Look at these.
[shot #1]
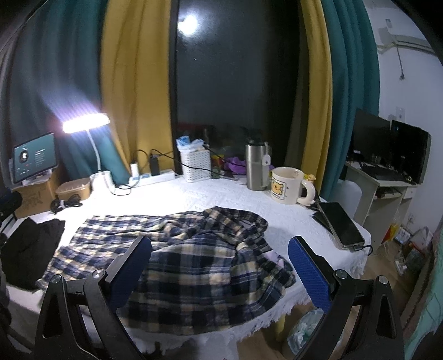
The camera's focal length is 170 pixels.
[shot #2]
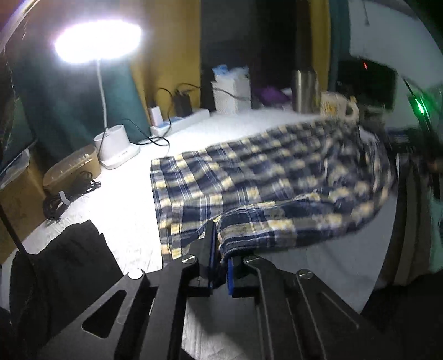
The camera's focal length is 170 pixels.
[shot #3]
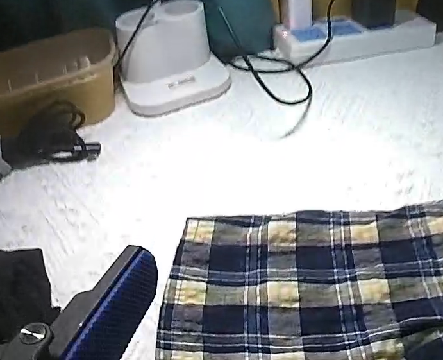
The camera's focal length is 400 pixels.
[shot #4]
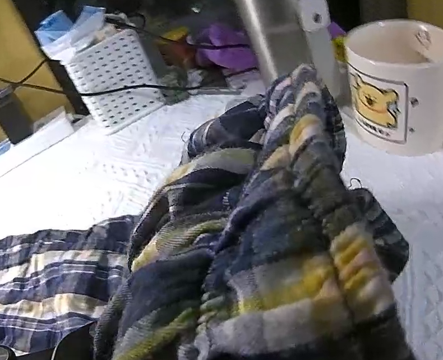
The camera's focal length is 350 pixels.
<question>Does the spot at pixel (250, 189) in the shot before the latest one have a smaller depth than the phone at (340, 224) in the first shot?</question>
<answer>yes</answer>
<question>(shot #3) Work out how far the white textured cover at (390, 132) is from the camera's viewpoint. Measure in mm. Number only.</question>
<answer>294</answer>
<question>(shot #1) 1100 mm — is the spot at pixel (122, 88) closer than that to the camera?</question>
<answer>yes</answer>
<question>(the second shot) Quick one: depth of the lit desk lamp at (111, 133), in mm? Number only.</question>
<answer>347</answer>
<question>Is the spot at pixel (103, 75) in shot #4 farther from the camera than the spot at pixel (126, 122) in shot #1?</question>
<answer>no</answer>
